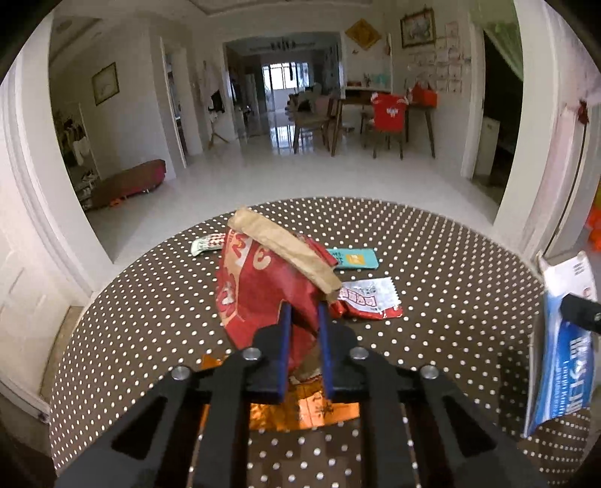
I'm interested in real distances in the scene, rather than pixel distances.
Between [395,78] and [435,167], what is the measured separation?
1.95 meters

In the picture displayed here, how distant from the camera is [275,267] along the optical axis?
0.12 metres

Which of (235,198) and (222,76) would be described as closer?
(235,198)

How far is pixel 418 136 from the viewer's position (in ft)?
8.90

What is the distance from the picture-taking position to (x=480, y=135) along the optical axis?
1.73 metres

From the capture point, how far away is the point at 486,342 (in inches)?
5.61

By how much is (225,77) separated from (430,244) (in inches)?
164.08

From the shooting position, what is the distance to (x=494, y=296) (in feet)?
0.58

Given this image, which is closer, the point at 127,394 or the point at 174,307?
the point at 127,394

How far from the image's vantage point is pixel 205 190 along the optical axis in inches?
82.56

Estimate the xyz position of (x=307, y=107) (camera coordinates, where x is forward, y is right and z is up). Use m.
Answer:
(3.883, 0.098, 2.811)

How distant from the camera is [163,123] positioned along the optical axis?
2.07 m

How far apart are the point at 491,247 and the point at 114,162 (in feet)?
11.60

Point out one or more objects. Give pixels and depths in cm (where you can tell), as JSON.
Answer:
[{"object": "round tabletop", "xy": [432, 270], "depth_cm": 21.4}, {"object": "crumpled red foil snack bag", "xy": [255, 293]}, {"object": "mirror-bright orange foil wrapper", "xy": [319, 409]}]

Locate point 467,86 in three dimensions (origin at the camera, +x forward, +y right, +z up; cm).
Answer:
(146.3, 173.5, 172.6)

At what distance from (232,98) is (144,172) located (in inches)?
83.55

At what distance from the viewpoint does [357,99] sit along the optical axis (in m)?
2.22

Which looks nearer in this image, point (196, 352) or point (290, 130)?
point (196, 352)
